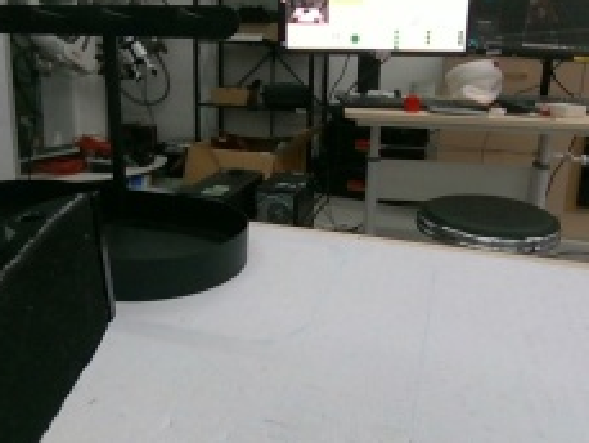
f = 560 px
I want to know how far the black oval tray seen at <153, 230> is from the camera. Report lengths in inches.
20.3 in

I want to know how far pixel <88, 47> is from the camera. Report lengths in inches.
110.5 in

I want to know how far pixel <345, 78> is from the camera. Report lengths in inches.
127.1 in

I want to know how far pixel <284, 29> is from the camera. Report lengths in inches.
70.0 in

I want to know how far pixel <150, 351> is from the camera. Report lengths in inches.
12.6 in

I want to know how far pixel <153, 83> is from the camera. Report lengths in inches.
136.5 in

